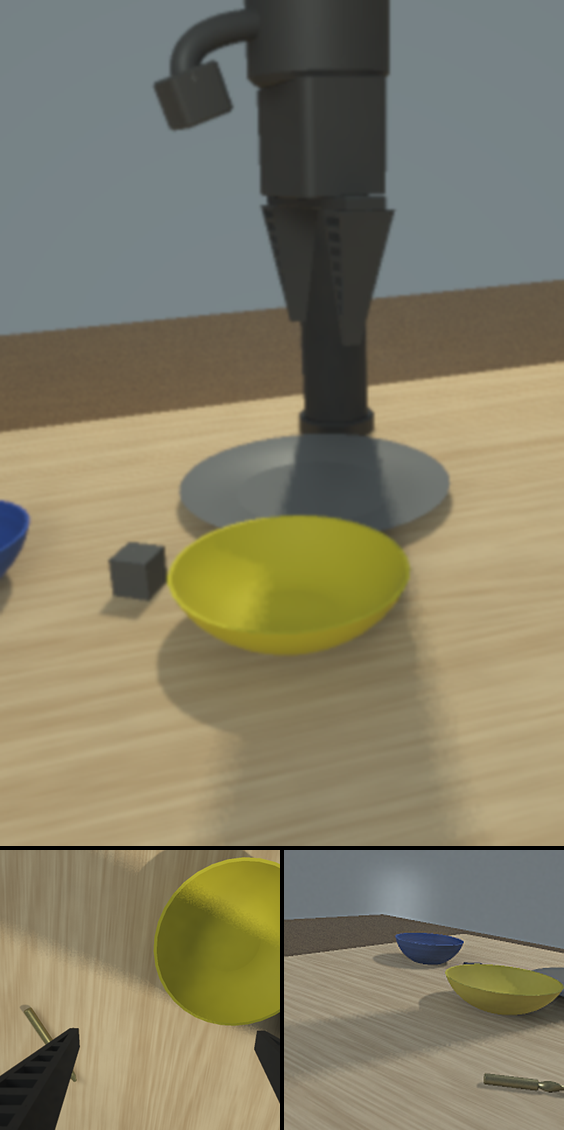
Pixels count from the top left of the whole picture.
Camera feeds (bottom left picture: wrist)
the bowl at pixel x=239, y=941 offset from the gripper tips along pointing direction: 220 mm
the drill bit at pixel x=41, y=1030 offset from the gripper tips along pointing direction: 215 mm
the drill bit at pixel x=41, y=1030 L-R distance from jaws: 135 mm to the left
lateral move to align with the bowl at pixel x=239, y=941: 95 mm to the right
